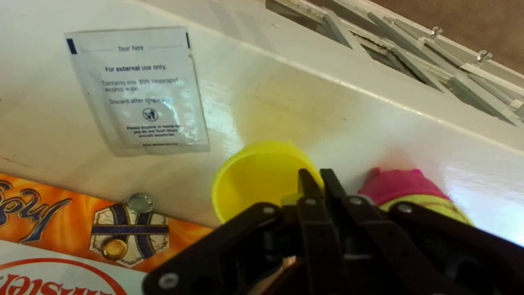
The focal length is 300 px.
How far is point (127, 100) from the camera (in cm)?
17.2
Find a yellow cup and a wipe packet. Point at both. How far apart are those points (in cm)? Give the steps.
Yellow cup: at (254, 176), depth ≈ 18.7 cm
Wipe packet: at (139, 89), depth ≈ 16.8 cm
Difference in the image plane ≈ 8.1 cm
Depth difference = 18.7 - 16.8 = 1.9 cm
Total distance = √(difference in the image plane² + depth difference²) = √(8.1² + 1.9²) = 8.3 cm
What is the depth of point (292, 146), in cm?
17.6
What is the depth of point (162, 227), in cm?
22.3
